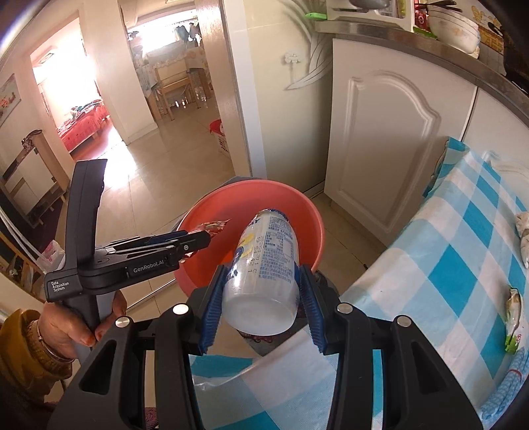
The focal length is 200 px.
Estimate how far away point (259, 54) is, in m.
0.416
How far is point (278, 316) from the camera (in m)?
0.089
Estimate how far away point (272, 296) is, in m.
0.086
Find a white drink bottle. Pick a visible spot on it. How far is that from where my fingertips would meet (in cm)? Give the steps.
Where the fingertips would meet: pixel (267, 275), depth ~ 12.9 cm
White drink bottle: pixel (264, 274), depth ~ 9.4 cm
Ahead = object depth - fingertip depth = 9.4 - 12.9 = -3.5 cm
Right of the fingertips ~ -0.2 cm
Down from the fingertips ~ -1.0 cm
Distance = sqrt(ahead**2 + right**2 + down**2) = sqrt((-3.5)**2 + (-0.2)**2 + (-1.0)**2) = 3.6 cm
